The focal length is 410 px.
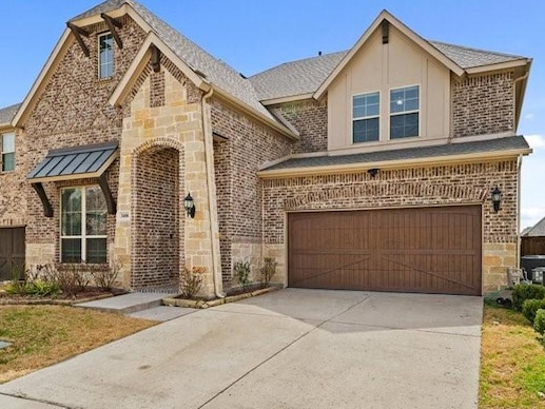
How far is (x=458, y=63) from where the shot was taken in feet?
41.9

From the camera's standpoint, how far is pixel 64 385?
5.05 meters

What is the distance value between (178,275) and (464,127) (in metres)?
9.67

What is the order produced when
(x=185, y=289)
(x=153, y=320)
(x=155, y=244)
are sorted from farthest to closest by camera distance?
(x=155, y=244), (x=185, y=289), (x=153, y=320)

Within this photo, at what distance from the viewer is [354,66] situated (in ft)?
45.0

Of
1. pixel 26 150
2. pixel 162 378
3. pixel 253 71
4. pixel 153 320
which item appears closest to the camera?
pixel 162 378

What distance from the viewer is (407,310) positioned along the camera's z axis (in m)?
8.95

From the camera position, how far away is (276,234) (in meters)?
12.8

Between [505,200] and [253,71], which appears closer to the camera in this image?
[505,200]

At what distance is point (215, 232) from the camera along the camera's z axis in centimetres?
1025

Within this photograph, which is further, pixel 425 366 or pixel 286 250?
pixel 286 250

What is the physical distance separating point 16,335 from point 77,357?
186 cm

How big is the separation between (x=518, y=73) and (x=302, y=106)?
6625mm

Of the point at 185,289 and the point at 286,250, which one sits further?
the point at 286,250

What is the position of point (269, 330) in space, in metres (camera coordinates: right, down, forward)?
(-0.06, 2.29, 7.29)

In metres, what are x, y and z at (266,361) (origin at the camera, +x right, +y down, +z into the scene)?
(-0.09, 2.24, 5.74)

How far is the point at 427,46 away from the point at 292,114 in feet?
15.7

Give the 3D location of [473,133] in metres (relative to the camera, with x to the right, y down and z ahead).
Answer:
(6.05, -2.13, 12.51)

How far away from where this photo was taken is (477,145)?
1152 cm

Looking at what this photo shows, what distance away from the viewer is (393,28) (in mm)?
13356

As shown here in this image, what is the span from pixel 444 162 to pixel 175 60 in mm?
7573

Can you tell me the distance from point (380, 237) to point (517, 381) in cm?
701

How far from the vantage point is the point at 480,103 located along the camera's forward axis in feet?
41.2
